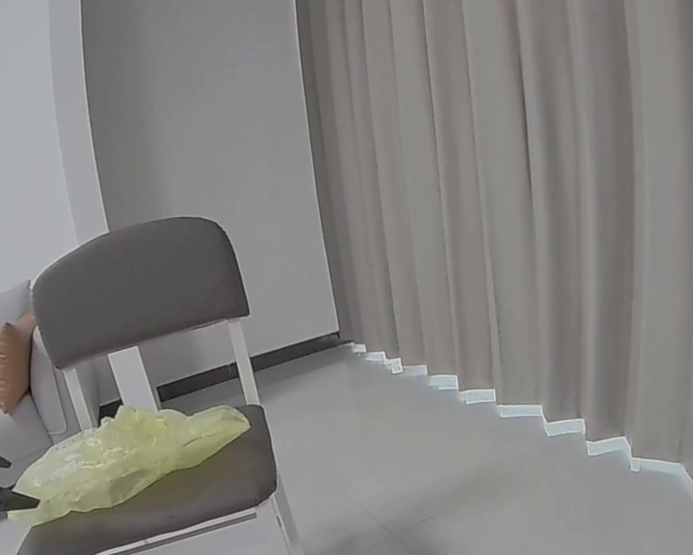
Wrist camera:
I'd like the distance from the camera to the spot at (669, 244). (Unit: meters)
I'd say 0.961 meters.
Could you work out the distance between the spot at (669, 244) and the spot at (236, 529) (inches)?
Straight line: 42.7 inches.
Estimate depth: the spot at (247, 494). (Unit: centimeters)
It's 55.6 centimeters away.
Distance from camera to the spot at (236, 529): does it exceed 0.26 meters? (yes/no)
yes
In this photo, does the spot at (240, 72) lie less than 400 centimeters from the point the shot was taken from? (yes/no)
yes
